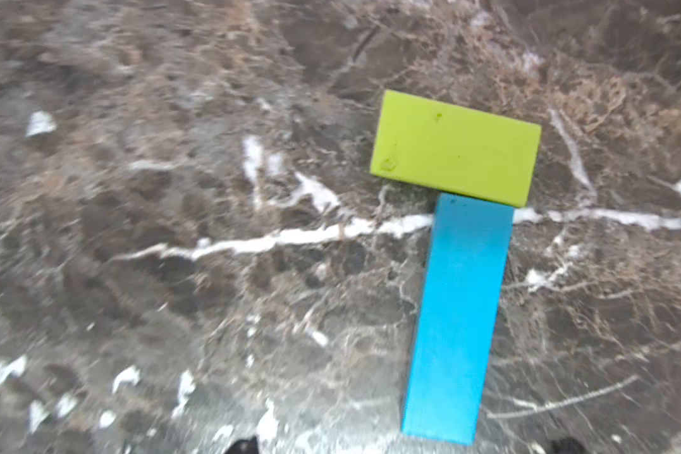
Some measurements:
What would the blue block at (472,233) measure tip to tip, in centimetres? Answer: 8.8 cm
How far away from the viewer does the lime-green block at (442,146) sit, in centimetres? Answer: 15.8 cm
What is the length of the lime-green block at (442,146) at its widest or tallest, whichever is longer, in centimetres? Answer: 5.9 cm
